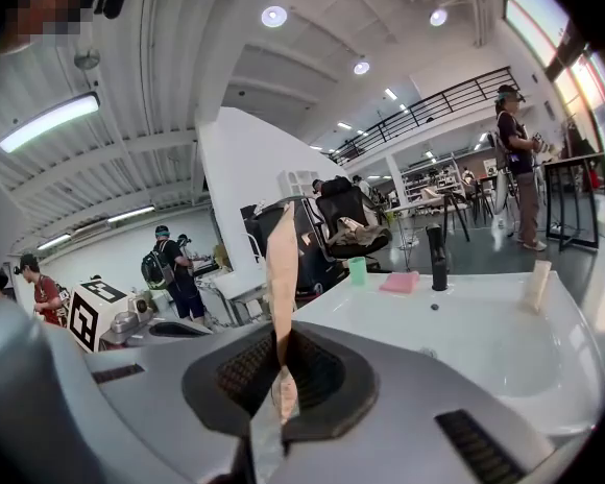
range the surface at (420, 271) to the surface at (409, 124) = 18.1 ft
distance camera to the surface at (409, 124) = 13.3 ft
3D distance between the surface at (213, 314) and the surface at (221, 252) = 2.9 ft
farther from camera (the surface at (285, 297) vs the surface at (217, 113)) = the surface at (217, 113)
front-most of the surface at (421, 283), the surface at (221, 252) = the surface at (421, 283)
